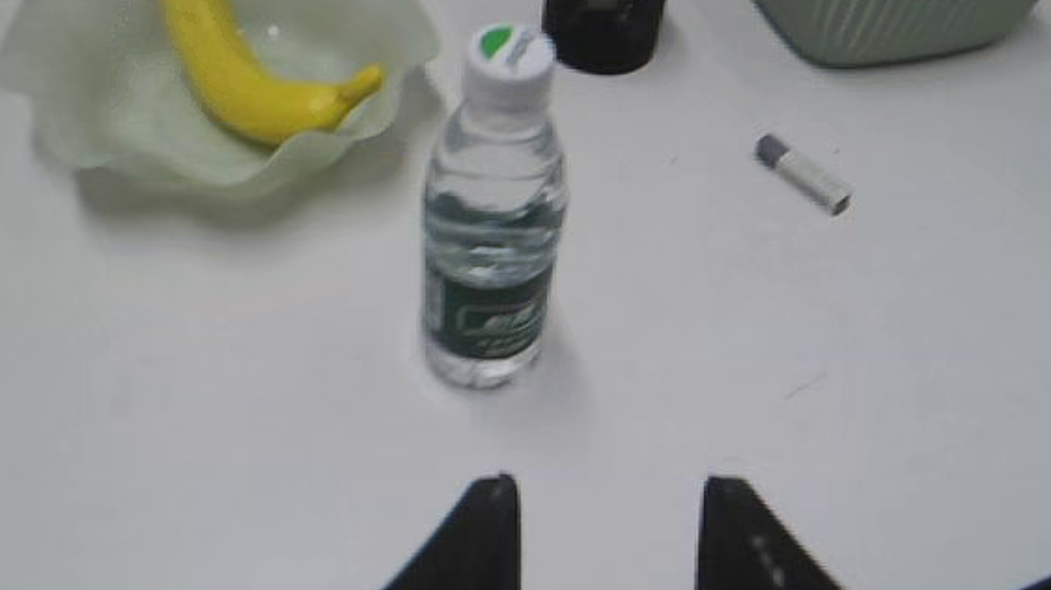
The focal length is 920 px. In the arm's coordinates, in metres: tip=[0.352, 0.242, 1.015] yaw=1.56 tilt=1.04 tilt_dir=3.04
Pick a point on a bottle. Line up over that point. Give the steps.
Bottle: at (495, 204)
Spot straight below the gripper: below the image
Offset right in the image ≈ -0.017 m
Offset up in the image ≈ 0.188 m
Image right, in the arm's axes = (cos(yaw), sin(yaw)) = (cos(1.56), sin(1.56)) = (0.011, 1.000)
Image up, in the arm's axes = (-sin(yaw), cos(yaw)) = (-1.000, 0.011)
Move = offset right × image right + offset up × image up = -0.017 × (0.011, 1.000) + 0.188 × (-1.000, 0.011) = (-0.188, -0.015) m
Goal = tip + move = (0.352, 0.242) + (-0.188, -0.015) = (0.164, 0.227) m
Distance to move = √((-0.188)² + (-0.015)²) = 0.189 m
Lined up before moving (within 0.02 m)? 0.189 ≥ 0.02, so no
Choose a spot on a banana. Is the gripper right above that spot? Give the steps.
Banana: at (266, 107)
Spot straight below the gripper: below the image
Offset right in the image ≈ -0.140 m
Offset up in the image ≈ 0.324 m
Image right, in the arm's axes = (cos(yaw), sin(yaw)) = (cos(1.56), sin(1.56)) = (0.011, 1.000)
Image up, in the arm's axes = (-sin(yaw), cos(yaw)) = (-1.000, 0.011)
Move = offset right × image right + offset up × image up = -0.140 × (0.011, 1.000) + 0.324 × (-1.000, 0.011) = (-0.326, -0.136) m
Goal = tip + move = (0.352, 0.242) + (-0.326, -0.136) = (0.026, 0.106) m
Distance to move = √((-0.326)² + (-0.136)²) = 0.353 m
Lined up (within 0.02 m)? 0.353 ≥ 0.02, so no
